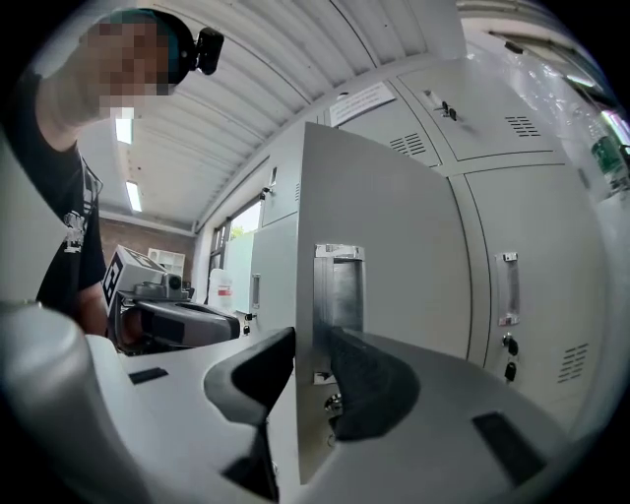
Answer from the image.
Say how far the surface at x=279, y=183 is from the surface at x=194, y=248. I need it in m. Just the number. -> 4.51
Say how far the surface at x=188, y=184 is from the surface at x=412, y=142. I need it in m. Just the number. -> 3.30
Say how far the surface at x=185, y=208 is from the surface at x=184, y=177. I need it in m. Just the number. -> 1.28
